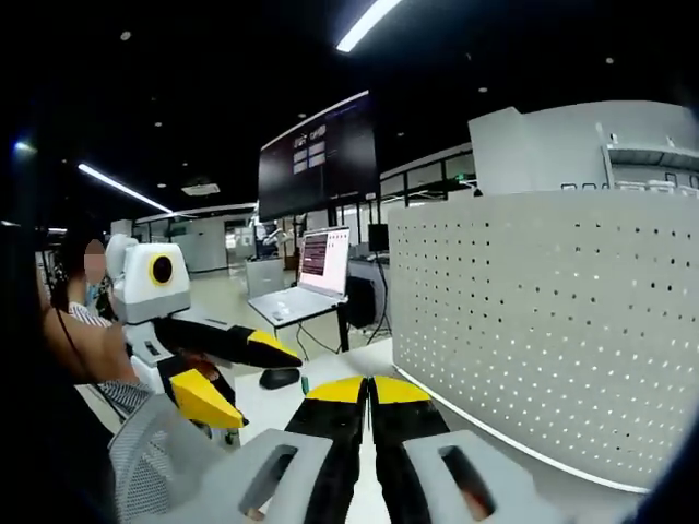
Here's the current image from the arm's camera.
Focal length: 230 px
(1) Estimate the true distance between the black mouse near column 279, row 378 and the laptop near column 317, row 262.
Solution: That's roughly 51.1 centimetres.
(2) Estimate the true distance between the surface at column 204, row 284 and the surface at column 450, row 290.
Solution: That's roughly 615.8 centimetres.
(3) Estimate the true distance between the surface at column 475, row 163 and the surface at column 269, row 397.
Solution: That's roughly 314.9 centimetres.
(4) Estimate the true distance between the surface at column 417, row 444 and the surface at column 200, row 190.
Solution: That's roughly 602.2 centimetres.
